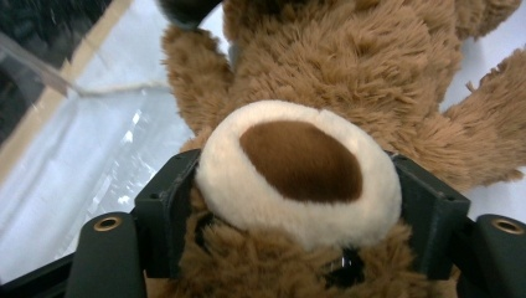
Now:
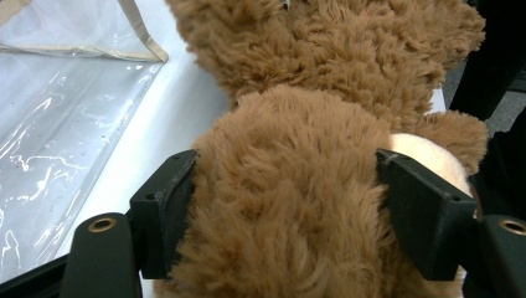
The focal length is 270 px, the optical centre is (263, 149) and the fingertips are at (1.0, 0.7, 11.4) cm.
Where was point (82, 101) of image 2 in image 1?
[158, 132]
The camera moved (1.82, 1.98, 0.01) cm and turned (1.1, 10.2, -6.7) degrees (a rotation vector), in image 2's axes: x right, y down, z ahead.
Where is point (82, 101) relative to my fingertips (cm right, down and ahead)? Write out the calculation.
Match in image 1: (158, 132)
Lens distortion: small
With the camera's turn undone = (158, 132) rotated by (-1.1, -10.2, 6.7) degrees = (101, 120)
Parallax in x = 101 - 82 = 19 px
Pixels from centre = 101 - 263 = -162 px
Depth = (focal length · move right - pixels from centre · move ahead) / parallax = (270 · 1.82 - (-162) · 0.01) / 19 = (491.4 - (-1.62)) / 19 = 493.02 / 19 = 25.9 cm
Right of the camera ≈ -17.5 cm
Down from the camera ≈ -4.7 cm
Offset = (right, down, depth) - fingertips = (-17.5, -4.7, 25.9) - (1.0, 0.7, 11.4) = (-18.5, -5.4, 14.5) cm
Would the fingertips close on that exact spot? no
